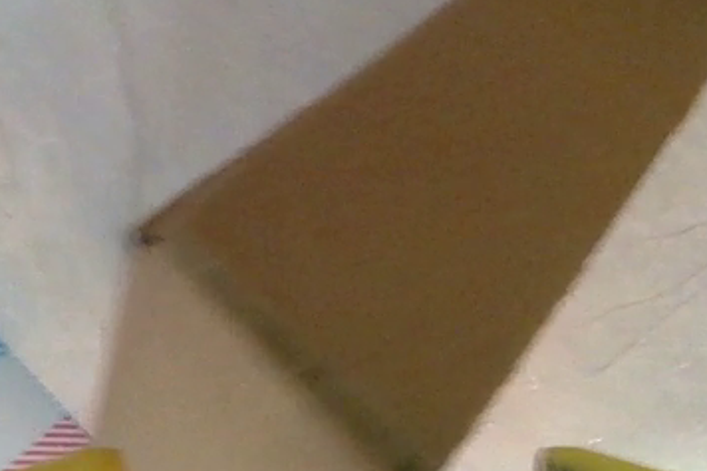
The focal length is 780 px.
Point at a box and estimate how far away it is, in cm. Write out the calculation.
Pixel: (334, 301)
Edge pixels: (281, 127), (484, 407)
Span in pixels = sqrt((484 - 281)^2 + (407 - 127)^2) = 346 px
True span ≈ 5.1 cm
Depth = focal length * true span / span in pixels = 780 * 5.1 / 346 = 11.5 cm
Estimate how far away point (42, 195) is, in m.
0.51
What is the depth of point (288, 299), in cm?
10.6
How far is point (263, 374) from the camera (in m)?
0.11
